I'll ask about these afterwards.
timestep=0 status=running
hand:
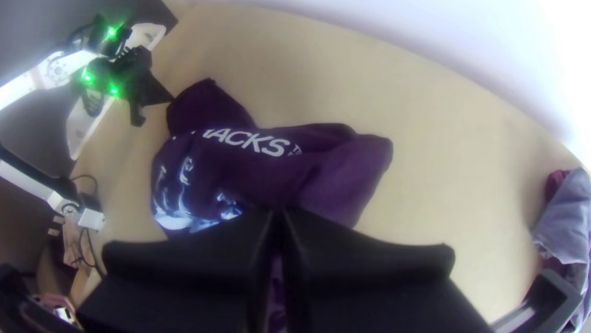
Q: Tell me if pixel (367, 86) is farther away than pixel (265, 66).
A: No.
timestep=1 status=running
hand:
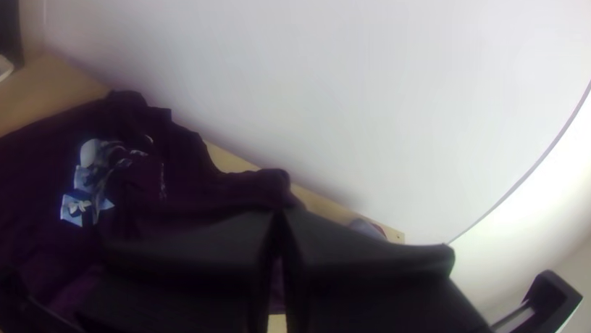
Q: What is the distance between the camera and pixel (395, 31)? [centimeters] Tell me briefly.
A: Estimated at 37.9 centimetres.
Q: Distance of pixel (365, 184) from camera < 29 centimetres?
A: No.
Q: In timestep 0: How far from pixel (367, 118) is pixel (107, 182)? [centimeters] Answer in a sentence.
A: It comes to 61.0 centimetres.
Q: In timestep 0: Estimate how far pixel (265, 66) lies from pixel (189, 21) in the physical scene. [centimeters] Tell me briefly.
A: Around 39.9 centimetres.
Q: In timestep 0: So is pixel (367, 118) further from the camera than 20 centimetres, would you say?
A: Yes.
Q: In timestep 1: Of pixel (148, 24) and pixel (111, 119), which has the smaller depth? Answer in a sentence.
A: Pixel (111, 119) is nearer the lens.
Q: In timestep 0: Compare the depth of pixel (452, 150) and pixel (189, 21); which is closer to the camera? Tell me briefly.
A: pixel (452, 150)
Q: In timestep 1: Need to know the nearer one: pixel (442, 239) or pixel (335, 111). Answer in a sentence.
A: Pixel (335, 111) is in front.
